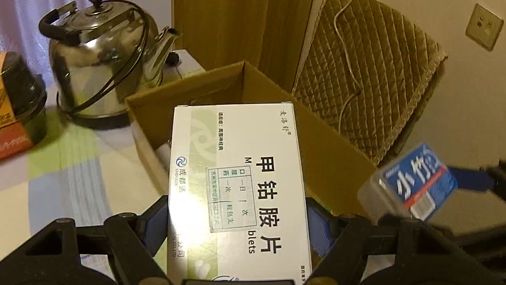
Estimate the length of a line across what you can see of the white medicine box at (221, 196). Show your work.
Physical size ~ 6.7 cm
Opposite edges: (169, 196), (304, 196)
Apparent size = 304 - 169 = 135 px
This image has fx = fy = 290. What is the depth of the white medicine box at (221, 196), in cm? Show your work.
Distance = focal length * physical size / apparent size = 290 * 6.7 / 135 = 14.4 cm
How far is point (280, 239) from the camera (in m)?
0.127
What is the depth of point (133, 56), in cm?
45.2
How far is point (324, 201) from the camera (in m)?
0.436
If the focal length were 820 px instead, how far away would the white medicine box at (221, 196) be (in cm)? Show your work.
Distance = focal length * physical size / apparent size = 820 * 6.7 / 135 = 40.7 cm
